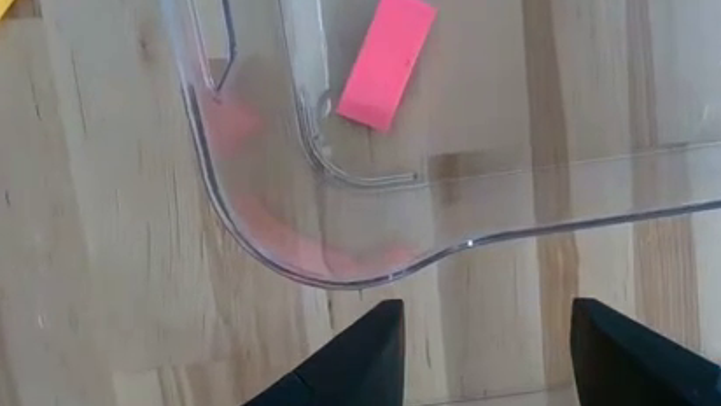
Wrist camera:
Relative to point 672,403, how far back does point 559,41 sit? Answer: Around 0.168 meters.
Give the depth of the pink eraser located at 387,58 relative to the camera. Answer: Around 0.223 meters.
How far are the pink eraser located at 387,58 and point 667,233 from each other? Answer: Around 0.146 meters.
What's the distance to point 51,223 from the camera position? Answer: Around 0.237 meters.
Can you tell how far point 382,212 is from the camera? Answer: Around 0.239 meters.
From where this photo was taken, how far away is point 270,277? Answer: Around 0.241 meters.
